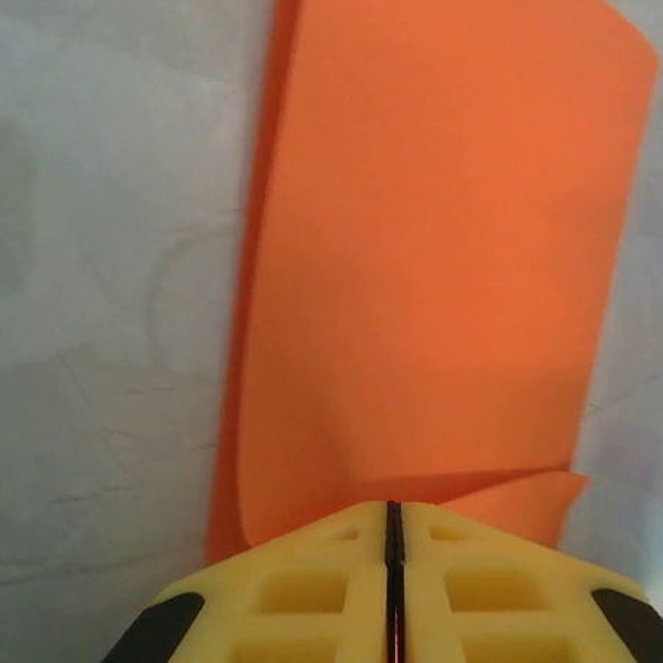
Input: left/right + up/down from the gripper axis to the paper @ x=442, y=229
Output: right by 0.009 meters, up by 0.040 meters
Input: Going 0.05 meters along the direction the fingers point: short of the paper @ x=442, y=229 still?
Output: no
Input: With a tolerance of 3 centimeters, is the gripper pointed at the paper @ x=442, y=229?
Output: no
